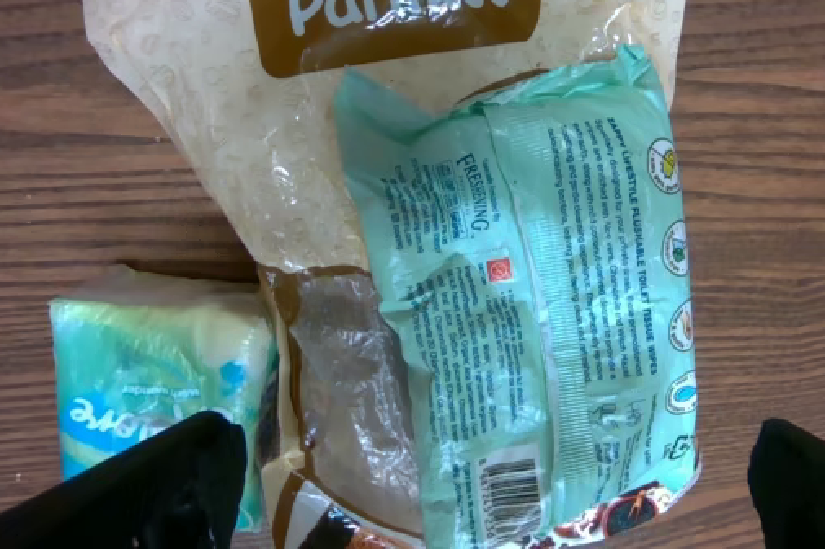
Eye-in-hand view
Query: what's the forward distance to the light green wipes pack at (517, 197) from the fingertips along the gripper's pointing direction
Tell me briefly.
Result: Around 1.6 inches forward.
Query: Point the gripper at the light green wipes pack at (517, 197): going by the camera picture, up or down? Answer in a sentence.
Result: It has to go up to point at the light green wipes pack at (517, 197).
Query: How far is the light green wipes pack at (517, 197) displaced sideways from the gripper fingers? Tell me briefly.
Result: Roughly 0.3 inches right.
